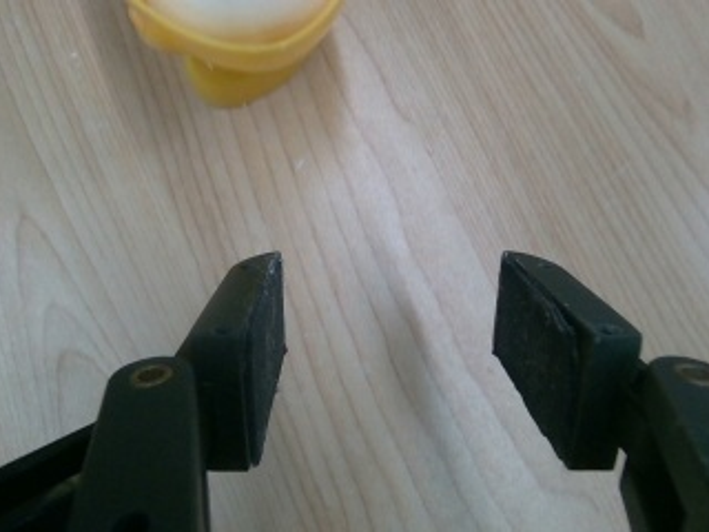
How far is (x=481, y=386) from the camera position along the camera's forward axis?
0.499 ft

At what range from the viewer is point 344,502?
14.4 centimetres

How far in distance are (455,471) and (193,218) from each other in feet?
0.379

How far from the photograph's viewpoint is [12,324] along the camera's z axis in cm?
14.9

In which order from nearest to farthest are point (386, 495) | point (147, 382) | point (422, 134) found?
point (147, 382) → point (386, 495) → point (422, 134)

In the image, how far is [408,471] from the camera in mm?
147

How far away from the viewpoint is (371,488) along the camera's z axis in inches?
5.71

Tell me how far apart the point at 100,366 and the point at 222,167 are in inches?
2.93

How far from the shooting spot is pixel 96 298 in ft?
0.499

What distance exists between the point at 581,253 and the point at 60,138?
7.12 inches

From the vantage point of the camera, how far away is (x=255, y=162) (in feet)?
0.536

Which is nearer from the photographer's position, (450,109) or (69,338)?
(69,338)

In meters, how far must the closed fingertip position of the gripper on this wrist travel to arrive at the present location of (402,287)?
0.046

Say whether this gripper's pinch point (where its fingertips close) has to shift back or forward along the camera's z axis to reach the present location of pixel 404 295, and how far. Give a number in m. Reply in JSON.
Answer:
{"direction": "forward", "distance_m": 0.044}

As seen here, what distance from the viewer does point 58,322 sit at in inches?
5.91

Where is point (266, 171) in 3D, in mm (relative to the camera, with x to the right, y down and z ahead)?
(-30, -32, 163)

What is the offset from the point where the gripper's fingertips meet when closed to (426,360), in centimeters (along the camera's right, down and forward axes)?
(1.4, 2.1, 4.1)

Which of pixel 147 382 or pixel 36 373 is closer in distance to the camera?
pixel 147 382

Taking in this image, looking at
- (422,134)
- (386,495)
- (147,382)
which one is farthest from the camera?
(422,134)

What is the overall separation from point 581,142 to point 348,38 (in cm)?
9.2

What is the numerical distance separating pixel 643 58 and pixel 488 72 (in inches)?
2.36

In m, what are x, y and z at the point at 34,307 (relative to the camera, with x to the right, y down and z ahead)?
(-0.101, 0.013, 0.151)

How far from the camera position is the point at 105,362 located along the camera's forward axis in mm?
148

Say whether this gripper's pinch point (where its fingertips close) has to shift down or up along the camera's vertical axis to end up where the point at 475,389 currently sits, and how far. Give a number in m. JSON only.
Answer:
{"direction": "down", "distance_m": 0.030}

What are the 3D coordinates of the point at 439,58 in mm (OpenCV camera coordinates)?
(31, -75, 175)

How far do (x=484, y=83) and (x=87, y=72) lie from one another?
140 millimetres

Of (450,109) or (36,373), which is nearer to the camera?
(36,373)
